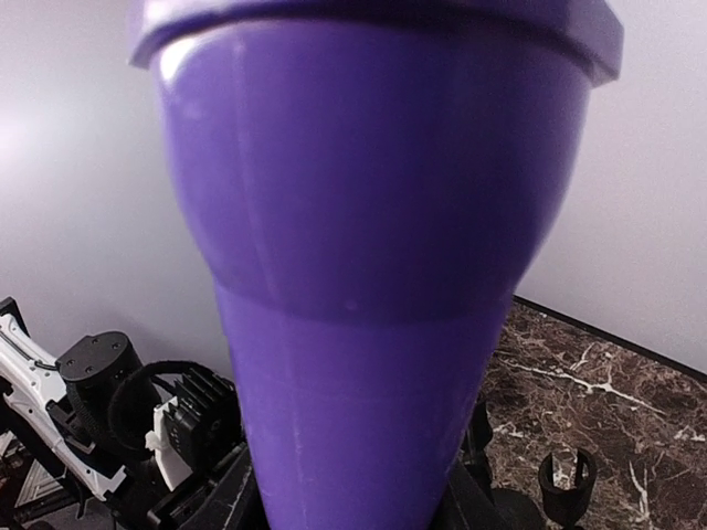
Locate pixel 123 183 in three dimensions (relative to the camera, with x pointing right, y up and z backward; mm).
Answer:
(-351, 131, -525)

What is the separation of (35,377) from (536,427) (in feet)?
1.91

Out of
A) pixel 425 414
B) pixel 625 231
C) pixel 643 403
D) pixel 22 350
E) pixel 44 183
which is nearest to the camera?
pixel 425 414

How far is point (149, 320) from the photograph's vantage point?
1.917 ft

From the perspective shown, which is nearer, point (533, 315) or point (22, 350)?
point (22, 350)

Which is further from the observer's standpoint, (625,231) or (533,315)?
(533,315)

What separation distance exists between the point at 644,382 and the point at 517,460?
1.661 ft

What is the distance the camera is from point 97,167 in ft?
1.65

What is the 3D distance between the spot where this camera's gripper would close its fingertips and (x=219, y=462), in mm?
134

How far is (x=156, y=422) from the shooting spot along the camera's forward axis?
160 millimetres

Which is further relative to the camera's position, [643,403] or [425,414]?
[643,403]

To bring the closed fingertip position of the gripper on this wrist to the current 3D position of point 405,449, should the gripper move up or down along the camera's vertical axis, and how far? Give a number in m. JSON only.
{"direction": "up", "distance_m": 0.025}

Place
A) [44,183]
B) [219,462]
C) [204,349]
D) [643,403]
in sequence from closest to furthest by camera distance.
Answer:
1. [219,462]
2. [643,403]
3. [44,183]
4. [204,349]

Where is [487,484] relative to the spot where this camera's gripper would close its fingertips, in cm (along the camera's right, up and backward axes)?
(12.3, -13.4, -17.7)

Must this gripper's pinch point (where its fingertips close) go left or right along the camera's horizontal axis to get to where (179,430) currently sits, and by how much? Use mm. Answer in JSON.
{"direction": "left", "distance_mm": 75}

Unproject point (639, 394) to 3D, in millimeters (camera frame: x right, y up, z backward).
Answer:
(401, -174, -384)

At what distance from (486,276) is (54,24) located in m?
0.74

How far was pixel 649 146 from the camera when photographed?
1.119ft

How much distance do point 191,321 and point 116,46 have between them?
1.594 feet

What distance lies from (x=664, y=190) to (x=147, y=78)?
0.76m

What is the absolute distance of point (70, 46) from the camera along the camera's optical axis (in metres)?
0.43

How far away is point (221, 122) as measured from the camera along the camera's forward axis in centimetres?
4.0

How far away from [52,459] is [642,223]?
1091mm

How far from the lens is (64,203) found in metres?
0.49

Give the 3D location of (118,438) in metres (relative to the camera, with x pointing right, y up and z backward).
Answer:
(-0.147, -0.113, -0.200)

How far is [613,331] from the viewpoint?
0.52m

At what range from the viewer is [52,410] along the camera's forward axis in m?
0.25
